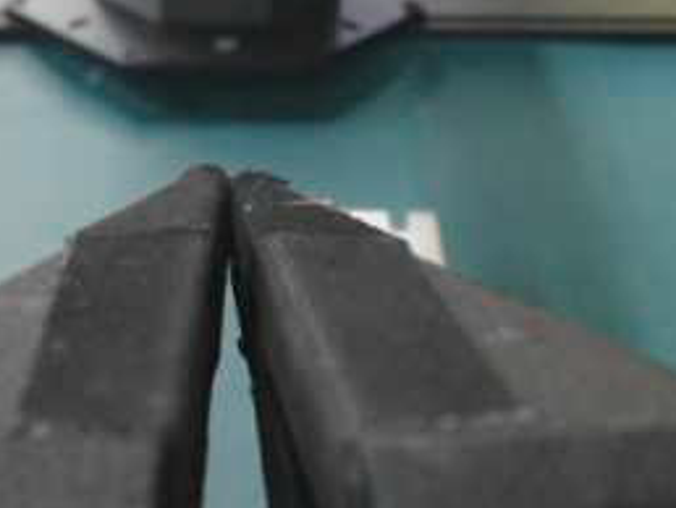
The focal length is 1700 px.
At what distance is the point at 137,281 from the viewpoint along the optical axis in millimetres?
118

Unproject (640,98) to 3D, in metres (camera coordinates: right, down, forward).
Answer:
(0.139, -0.072, 0.795)

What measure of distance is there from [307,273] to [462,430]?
0.096ft

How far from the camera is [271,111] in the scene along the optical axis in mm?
769

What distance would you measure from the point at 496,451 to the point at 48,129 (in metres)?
0.67

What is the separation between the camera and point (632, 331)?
641 millimetres

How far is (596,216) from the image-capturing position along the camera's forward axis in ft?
2.32

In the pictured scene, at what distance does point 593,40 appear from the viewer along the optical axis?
2.754ft

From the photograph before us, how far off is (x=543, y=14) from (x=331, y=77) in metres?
0.13

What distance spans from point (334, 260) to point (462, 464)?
3.5 cm

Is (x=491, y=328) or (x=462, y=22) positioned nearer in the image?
(x=491, y=328)

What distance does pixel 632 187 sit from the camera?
2.391 feet

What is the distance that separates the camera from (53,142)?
73.5cm

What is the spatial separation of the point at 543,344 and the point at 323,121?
65.3 centimetres

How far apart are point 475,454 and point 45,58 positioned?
0.73 m

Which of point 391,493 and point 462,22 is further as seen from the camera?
point 462,22

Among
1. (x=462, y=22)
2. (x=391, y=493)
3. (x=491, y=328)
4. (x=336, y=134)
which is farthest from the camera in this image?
(x=462, y=22)

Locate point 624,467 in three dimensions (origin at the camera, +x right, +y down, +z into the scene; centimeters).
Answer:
(1.5, 1.1, 9.0)

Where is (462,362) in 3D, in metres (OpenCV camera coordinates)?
(0.008, 0.007, 0.105)

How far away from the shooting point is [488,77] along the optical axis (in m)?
0.81

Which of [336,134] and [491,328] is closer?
[491,328]

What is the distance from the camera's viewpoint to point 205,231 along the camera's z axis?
134mm

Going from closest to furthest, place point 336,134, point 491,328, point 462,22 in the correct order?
1. point 491,328
2. point 336,134
3. point 462,22
